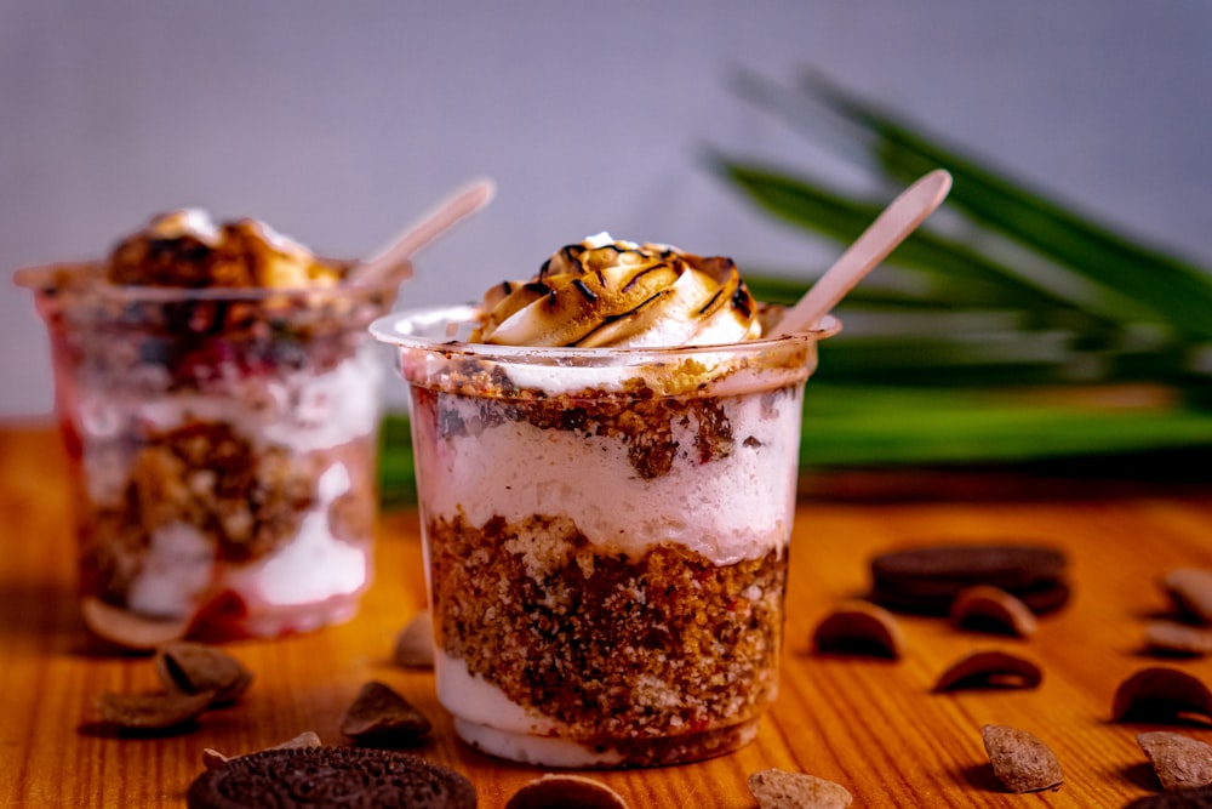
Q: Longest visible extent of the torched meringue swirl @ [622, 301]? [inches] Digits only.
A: 1.9
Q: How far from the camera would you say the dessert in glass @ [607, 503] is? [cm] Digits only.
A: 38.2
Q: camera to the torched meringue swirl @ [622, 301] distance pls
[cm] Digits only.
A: 38.8
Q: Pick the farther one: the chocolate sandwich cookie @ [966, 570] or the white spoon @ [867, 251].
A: chocolate sandwich cookie
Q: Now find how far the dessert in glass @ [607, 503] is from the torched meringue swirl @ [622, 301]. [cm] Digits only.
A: 3.7
